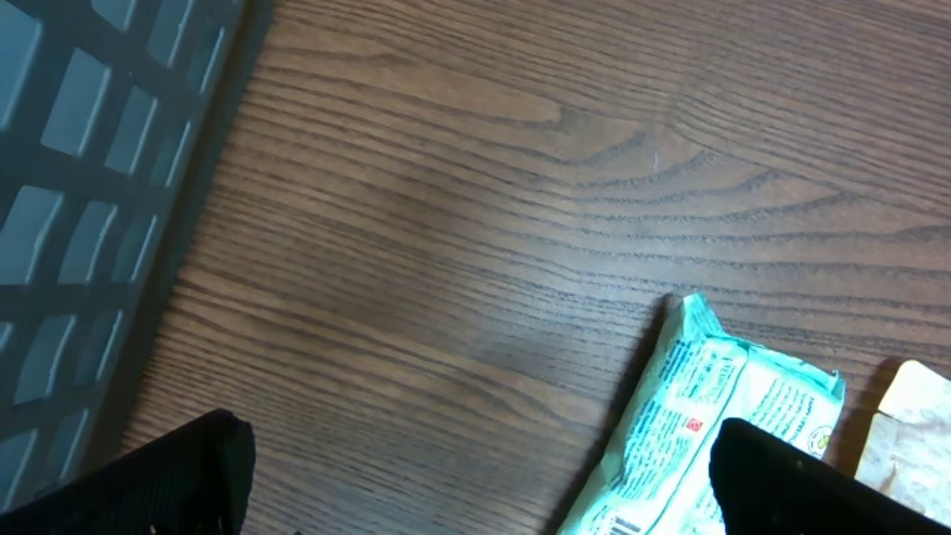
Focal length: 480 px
forward reach from the fingertips to the teal packet:
7.6 cm
the teal packet sideways distance from gripper:
9.1 cm right
